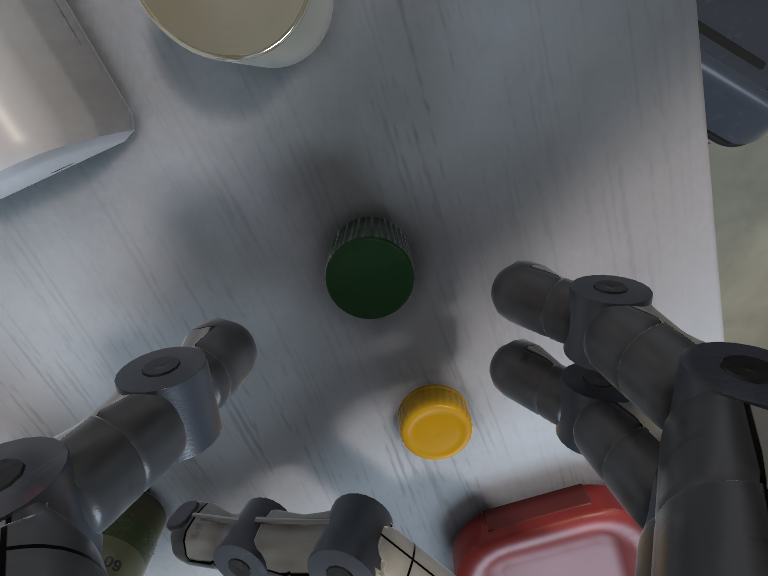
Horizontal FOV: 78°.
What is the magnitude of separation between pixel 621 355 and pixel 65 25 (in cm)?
16.7

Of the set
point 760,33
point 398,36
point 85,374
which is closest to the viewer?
point 398,36

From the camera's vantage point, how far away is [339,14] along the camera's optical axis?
0.15 m

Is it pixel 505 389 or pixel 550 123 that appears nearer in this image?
pixel 505 389

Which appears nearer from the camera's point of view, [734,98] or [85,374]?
[85,374]

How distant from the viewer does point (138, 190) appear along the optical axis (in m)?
0.17

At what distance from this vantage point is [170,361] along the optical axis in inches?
4.05

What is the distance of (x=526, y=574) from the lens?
23.3cm

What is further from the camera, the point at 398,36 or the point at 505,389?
the point at 398,36

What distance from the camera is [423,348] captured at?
0.20 m

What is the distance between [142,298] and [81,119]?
0.08 m

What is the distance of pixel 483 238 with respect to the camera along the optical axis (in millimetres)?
180

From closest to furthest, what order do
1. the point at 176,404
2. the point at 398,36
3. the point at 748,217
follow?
1. the point at 176,404
2. the point at 398,36
3. the point at 748,217

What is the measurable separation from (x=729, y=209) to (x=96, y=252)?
3.693 feet

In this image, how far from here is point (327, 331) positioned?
0.19 meters

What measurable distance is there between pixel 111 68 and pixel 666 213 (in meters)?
0.20

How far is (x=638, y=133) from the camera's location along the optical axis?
166mm

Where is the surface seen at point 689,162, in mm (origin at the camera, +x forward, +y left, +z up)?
(171, -109, 45)

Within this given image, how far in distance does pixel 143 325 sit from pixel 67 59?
99 millimetres

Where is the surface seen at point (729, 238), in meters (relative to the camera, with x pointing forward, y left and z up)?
(0.980, -0.711, 0.102)

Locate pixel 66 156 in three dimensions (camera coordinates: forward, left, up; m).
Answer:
(0.129, 0.086, 0.036)

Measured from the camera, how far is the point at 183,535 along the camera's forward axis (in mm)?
149

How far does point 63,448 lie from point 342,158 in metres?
0.12
